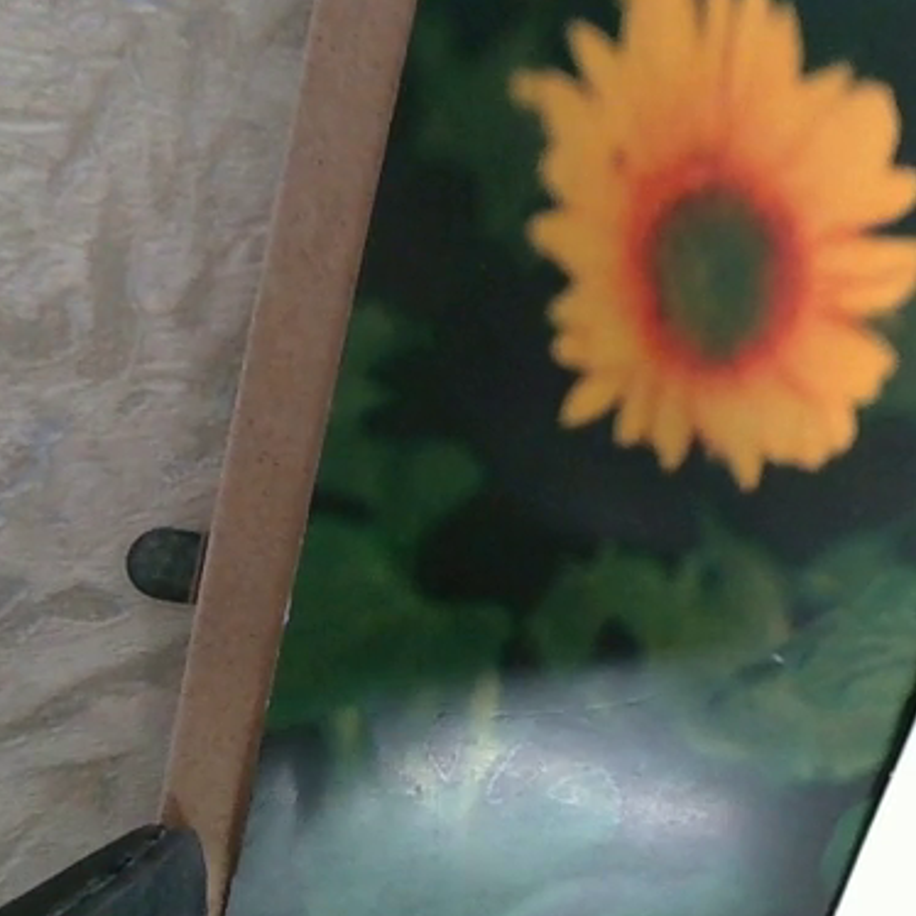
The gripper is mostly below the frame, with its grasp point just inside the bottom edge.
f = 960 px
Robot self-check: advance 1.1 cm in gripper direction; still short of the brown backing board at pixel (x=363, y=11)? yes
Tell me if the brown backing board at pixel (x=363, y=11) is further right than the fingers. no
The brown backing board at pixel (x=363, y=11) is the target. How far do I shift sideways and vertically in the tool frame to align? left 2.1 cm, then up 7.8 cm
